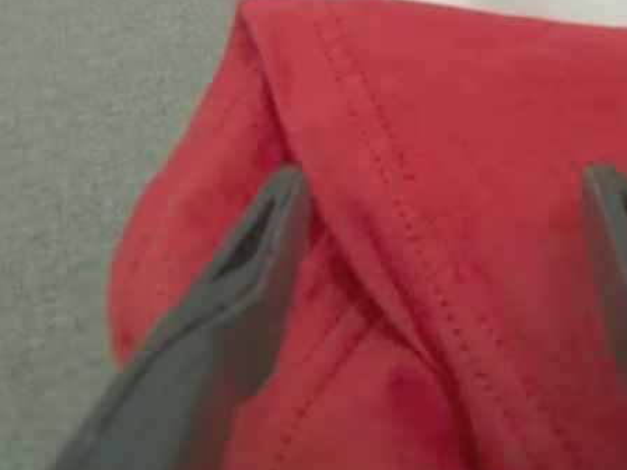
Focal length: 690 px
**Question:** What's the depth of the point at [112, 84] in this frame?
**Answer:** 0.216 metres.

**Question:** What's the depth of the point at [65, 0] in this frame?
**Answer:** 0.253 metres.

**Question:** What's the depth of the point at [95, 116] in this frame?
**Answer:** 0.205 metres.

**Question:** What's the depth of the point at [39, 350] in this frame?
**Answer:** 0.156 metres.

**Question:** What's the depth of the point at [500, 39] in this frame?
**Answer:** 0.136 metres.

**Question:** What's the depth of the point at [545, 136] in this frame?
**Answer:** 0.123 metres.

